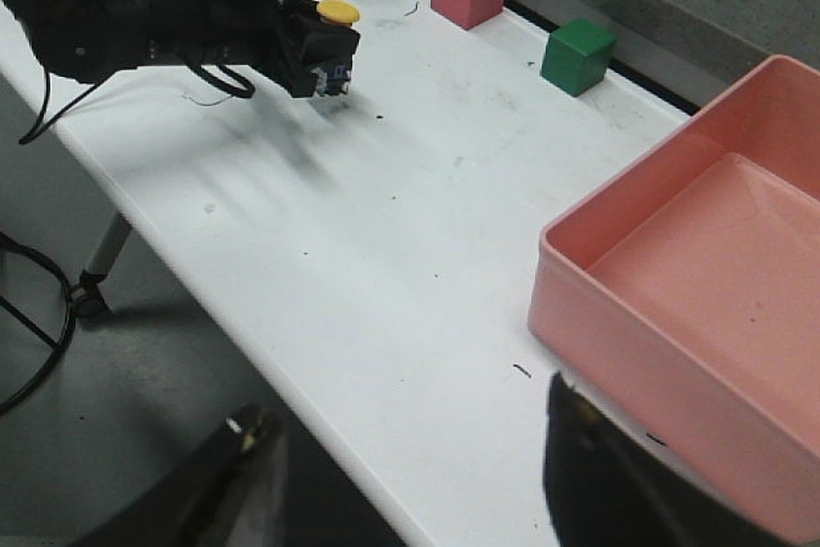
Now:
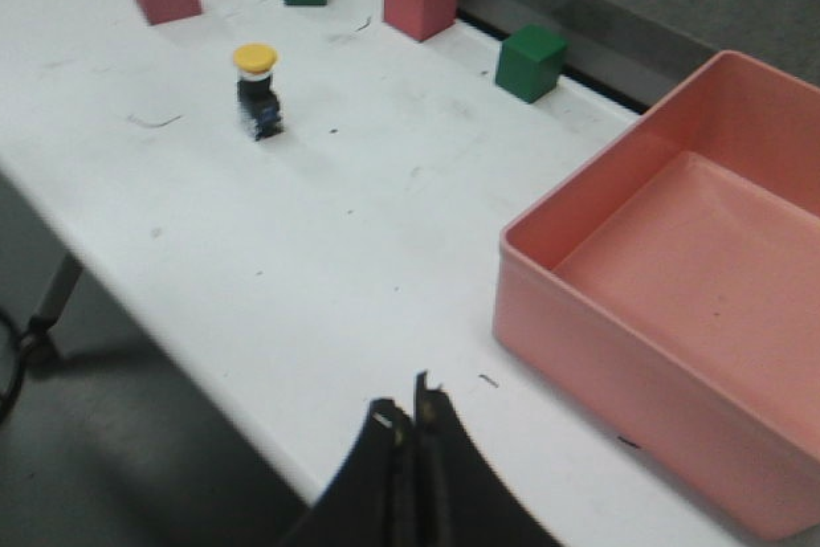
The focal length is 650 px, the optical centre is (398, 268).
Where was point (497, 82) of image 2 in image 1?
[543, 74]
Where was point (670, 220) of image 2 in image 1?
[709, 221]
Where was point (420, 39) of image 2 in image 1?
[467, 26]
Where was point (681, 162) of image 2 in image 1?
[726, 163]
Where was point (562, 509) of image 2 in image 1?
hidden
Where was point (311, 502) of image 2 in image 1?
[348, 473]
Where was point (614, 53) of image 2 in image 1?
[664, 49]
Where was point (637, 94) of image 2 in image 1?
[684, 92]
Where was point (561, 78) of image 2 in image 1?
[607, 72]
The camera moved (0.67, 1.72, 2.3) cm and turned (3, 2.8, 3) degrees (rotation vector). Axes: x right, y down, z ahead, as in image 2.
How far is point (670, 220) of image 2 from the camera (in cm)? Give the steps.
Same point in image 1: (709, 221)
Lens distortion: small
Without the rotation = (709, 221) rotated by (-3, -2.8, -3) degrees = (668, 241)
Parallax in y = 241 - 220 = 21 px
Pixels from centre = 241 - 268 = -27 px
Depth = (focal length * move down - pixels from centre * move ahead) / parallax = (650 * 1.72 - (-27) * 2.3) / 21 = (1118 - (-62.1)) / 21 = 1180.1 / 21 = 56.2 cm
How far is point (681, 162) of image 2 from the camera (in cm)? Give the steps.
Same point in image 1: (726, 163)
Lens distortion: small
Without the rotation = (726, 163) rotated by (-3, -2.8, -3) degrees = (680, 184)
Parallax in y = 184 - 162 = 22 px
Pixels from centre = 184 - 268 = -84 px
Depth = (focal length * move down - pixels from centre * move ahead) / parallax = (650 * 1.72 - (-84) * 2.3) / 22 = (1118 - (-193.2)) / 22 = 1311.2 / 22 = 59.6 cm
